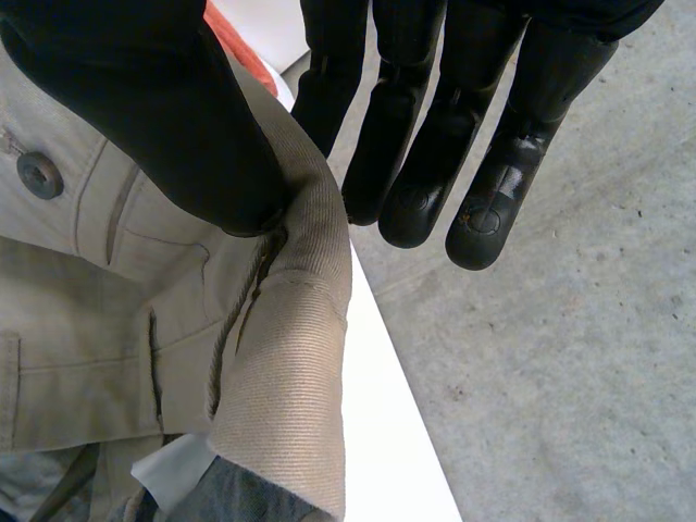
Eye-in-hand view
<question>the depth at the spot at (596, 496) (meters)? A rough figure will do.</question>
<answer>Approximately 0.58 m</answer>
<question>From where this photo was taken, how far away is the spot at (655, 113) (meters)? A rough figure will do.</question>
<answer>Approximately 0.62 m</answer>
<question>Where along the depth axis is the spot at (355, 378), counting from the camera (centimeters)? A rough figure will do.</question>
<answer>Approximately 58 cm</answer>
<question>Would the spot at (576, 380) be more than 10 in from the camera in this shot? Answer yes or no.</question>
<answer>Yes</answer>
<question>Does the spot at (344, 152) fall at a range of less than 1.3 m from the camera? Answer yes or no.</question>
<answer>Yes</answer>
